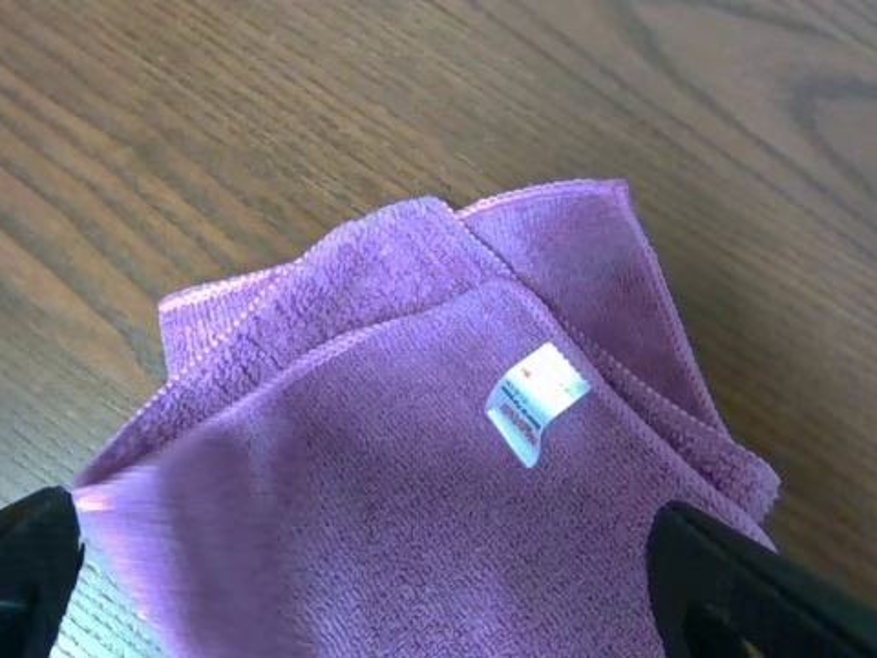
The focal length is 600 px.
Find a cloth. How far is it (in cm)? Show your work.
Position in the image: (269, 448)
Edges: (138, 416), (719, 418)
Span in pixels = sqrt((719 - 138)^2 + (418 - 416)^2) = 581 px
Physical span ≈ 18.1 cm
Distance from the camera = focal length * physical span / span in pixels = 600 * 18.1 / 581 = 18.7 cm
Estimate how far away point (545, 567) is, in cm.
17.0
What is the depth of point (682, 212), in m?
0.223
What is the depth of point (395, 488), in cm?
17.4
